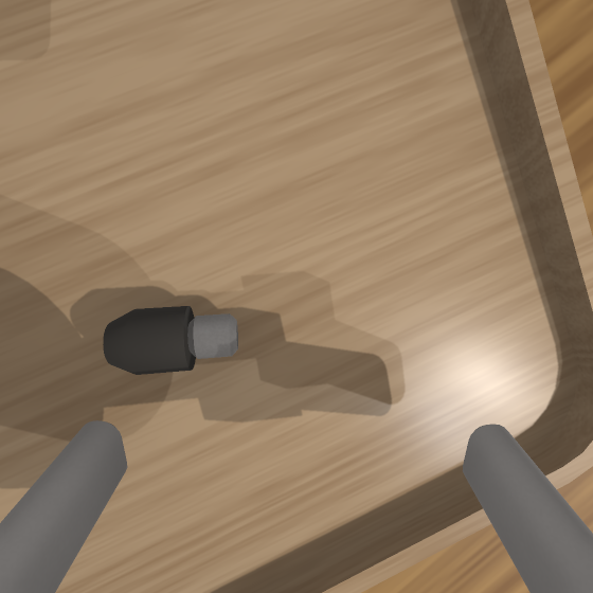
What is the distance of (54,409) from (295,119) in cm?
12.2

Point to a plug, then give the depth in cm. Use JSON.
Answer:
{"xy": [167, 339], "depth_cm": 9.1}

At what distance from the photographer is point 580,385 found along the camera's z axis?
5.18 inches

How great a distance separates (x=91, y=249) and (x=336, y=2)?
0.360ft

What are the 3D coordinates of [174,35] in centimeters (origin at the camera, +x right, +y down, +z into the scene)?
(-3.7, -7.9, 10.1)

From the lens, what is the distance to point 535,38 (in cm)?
10.3

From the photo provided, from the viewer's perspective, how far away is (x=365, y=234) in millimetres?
115

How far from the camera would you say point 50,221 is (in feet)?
0.334

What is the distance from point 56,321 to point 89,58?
0.080 metres

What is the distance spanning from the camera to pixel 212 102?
0.104 metres

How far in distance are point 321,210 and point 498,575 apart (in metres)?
0.170

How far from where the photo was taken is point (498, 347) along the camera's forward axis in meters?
0.127

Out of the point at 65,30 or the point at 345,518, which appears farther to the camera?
the point at 345,518

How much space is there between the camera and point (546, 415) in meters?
0.133

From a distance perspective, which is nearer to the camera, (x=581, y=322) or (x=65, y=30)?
(x=65, y=30)

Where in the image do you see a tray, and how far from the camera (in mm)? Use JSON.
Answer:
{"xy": [329, 257], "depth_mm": 114}

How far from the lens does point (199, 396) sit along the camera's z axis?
0.114m

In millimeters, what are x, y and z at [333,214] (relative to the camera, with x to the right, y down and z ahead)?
(12, -28, 113)
